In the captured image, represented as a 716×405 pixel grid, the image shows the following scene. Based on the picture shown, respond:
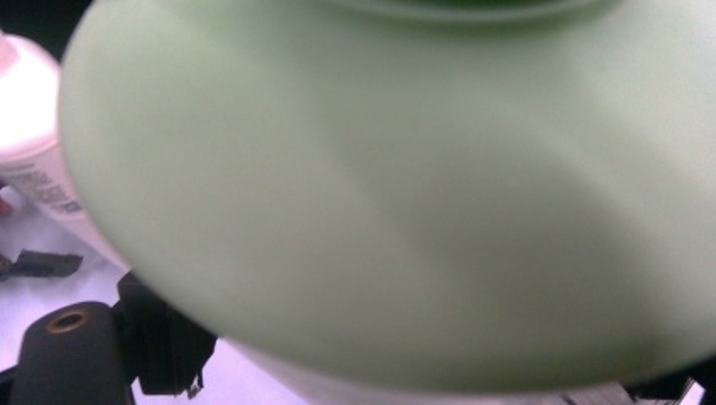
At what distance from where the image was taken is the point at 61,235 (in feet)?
1.075

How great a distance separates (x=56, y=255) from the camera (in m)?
0.291

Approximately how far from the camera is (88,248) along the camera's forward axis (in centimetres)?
32.3

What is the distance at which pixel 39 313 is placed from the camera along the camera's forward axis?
0.293 metres

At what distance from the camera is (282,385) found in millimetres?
263

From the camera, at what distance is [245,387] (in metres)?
0.262

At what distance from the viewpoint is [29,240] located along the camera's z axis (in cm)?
32.4

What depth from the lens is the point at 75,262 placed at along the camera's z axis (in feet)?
0.972

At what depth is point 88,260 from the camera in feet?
1.040
